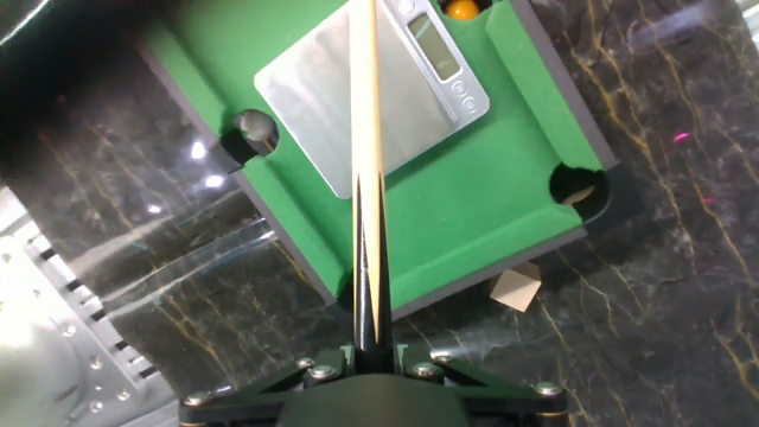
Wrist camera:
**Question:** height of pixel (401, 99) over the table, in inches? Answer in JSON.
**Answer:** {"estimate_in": 3}

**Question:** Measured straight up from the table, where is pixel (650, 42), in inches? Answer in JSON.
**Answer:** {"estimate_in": 0}

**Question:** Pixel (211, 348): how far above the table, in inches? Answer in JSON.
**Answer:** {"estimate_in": 0}

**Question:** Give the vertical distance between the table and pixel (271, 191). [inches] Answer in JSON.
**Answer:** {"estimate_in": 3}

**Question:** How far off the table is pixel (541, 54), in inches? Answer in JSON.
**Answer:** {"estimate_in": 3}

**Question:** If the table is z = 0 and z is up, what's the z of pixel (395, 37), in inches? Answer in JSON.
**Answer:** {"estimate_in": 3}

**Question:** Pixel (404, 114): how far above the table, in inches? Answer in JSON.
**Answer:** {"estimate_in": 3}

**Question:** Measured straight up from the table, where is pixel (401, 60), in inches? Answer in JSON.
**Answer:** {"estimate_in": 3}

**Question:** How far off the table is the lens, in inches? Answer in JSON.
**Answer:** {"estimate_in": 16}

